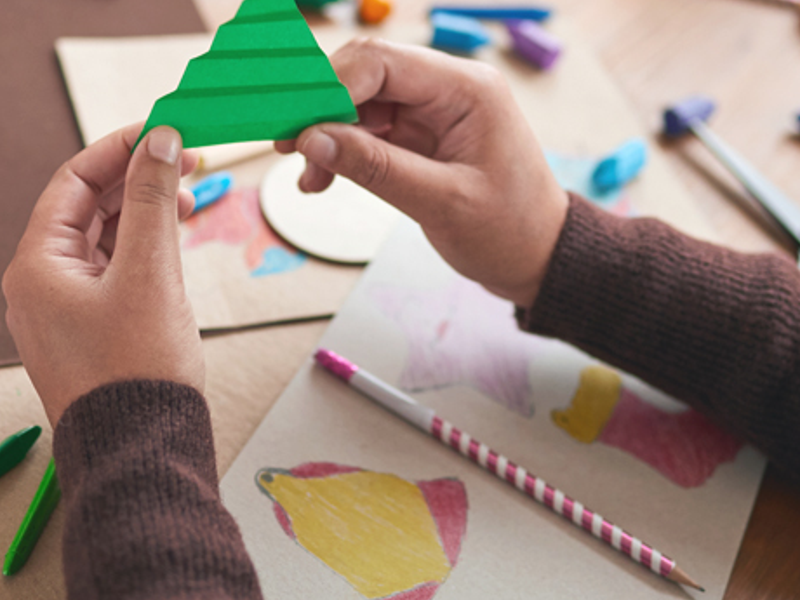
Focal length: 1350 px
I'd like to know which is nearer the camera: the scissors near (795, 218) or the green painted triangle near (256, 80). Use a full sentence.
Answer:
Comparing how far the scissors near (795, 218) and the green painted triangle near (256, 80) are from the camera, the nearer is the green painted triangle.
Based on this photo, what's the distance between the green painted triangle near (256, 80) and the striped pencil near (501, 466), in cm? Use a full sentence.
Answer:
A straight line from the green painted triangle near (256, 80) to the striped pencil near (501, 466) would be 16.5 centimeters long.
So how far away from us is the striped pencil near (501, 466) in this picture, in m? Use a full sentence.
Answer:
The camera is separated from the striped pencil near (501, 466) by 0.488 meters.
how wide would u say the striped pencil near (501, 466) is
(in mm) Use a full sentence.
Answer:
The real width of the striped pencil near (501, 466) is roughly 7 millimeters.
